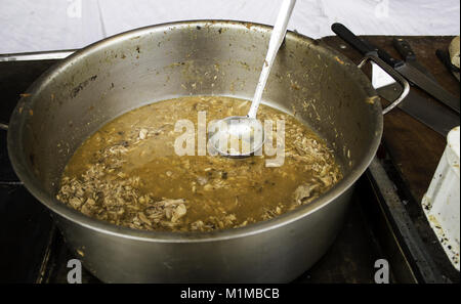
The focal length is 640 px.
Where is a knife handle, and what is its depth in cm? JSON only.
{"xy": [364, 45], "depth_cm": 99.9}
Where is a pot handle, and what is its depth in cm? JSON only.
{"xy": [393, 76], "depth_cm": 82.3}
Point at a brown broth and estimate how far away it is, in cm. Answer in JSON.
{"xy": [191, 182], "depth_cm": 88.5}
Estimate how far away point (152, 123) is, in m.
1.01
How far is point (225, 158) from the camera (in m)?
0.93
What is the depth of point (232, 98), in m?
1.06
